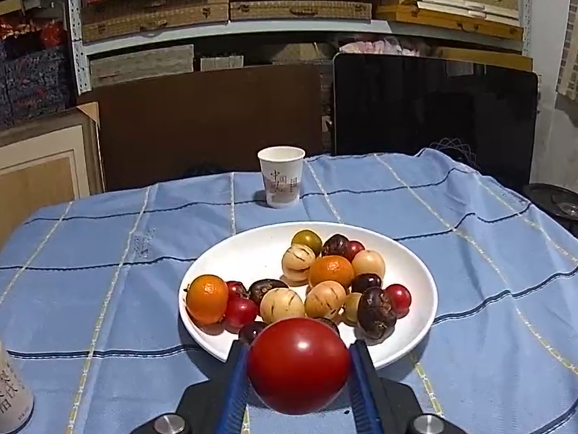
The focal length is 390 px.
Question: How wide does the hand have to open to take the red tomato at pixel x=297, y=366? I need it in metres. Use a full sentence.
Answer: The width across the red tomato at pixel x=297, y=366 works out to 0.029 m.

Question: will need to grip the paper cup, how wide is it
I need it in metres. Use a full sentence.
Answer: The estimated width of the paper cup is 0.059 m.

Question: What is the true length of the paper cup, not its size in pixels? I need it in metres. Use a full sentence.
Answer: The physical length of the paper cup comes to roughly 0.099 m.

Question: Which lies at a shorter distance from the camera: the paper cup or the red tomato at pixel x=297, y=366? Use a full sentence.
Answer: Looking at the paper cup and the red tomato at pixel x=297, y=366, what sits nearer the lens is the red tomato.

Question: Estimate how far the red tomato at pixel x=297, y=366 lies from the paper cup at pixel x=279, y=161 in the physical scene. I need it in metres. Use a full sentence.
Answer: Between the paper cup at pixel x=279, y=161 and the red tomato at pixel x=297, y=366, the distance is 0.487 m.

